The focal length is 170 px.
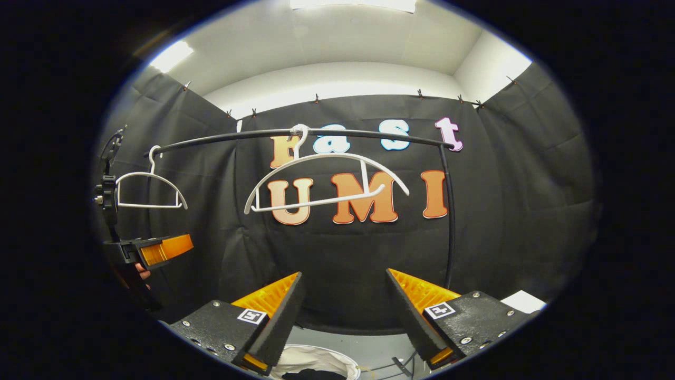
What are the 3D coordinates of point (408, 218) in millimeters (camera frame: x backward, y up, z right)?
(-922, -162, 409)

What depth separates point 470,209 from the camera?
0.85m

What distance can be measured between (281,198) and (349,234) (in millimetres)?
523

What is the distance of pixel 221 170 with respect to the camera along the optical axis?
1023 millimetres

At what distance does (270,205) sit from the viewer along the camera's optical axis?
3.645ft

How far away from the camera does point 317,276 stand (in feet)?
3.15

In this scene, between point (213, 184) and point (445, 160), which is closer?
point (445, 160)

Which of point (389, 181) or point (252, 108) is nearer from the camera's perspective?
point (389, 181)

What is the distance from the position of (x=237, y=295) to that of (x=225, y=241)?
47.1cm

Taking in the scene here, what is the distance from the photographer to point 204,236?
817 mm

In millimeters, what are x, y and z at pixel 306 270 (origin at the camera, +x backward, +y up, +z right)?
(-983, -567, -214)

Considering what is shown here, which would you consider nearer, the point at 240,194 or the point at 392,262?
the point at 392,262

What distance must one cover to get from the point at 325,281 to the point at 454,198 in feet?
3.34

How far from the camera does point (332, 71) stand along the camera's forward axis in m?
1.35

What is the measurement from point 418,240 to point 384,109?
100.9 cm

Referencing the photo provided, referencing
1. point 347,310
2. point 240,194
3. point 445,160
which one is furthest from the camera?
point 240,194

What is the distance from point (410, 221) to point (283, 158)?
970 millimetres

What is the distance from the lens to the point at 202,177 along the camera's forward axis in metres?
0.86

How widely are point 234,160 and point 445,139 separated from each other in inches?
62.70

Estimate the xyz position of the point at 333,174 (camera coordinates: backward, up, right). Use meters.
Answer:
(-1.056, 0.140, -0.037)

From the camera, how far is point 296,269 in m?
1.00

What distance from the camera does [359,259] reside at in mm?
935

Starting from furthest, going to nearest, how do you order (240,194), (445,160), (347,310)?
(240,194) → (347,310) → (445,160)
